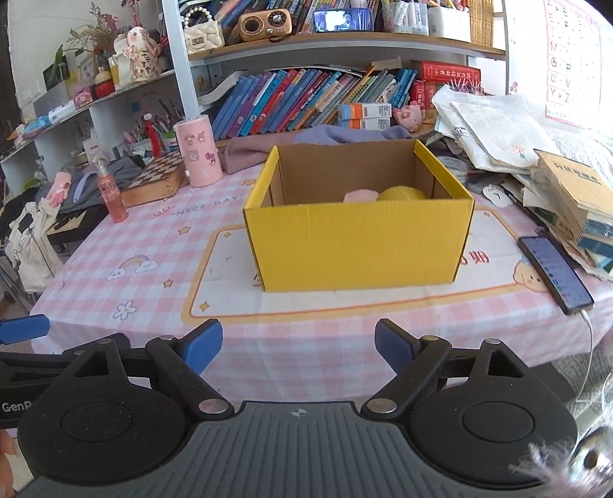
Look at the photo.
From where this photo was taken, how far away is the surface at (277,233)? 11 in
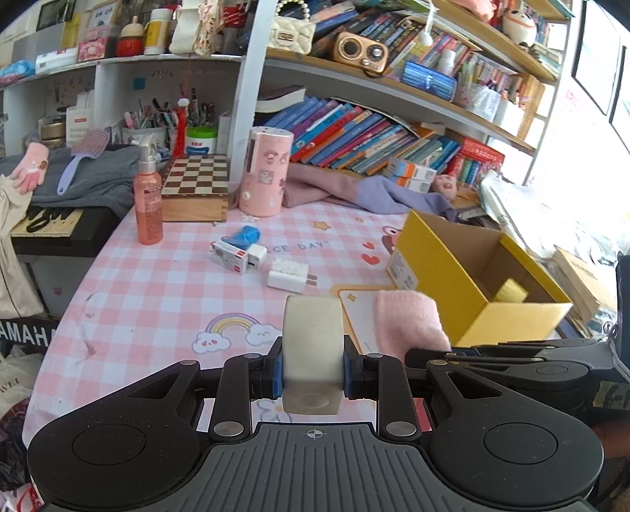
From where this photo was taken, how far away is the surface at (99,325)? 11 in
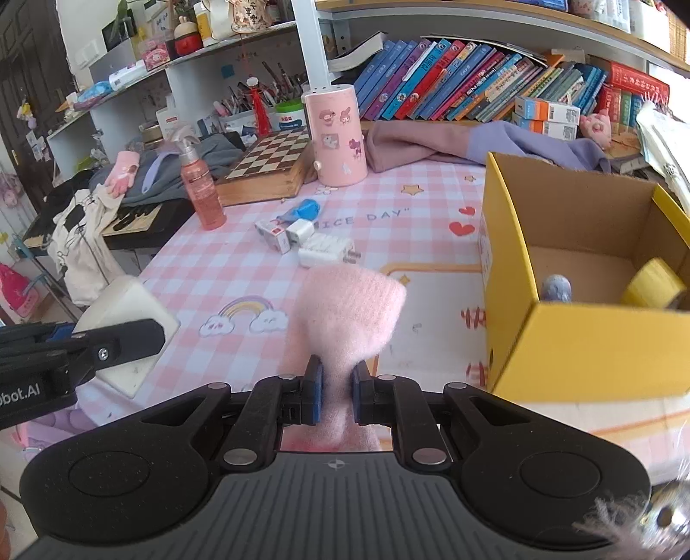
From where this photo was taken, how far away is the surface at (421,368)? 10 in
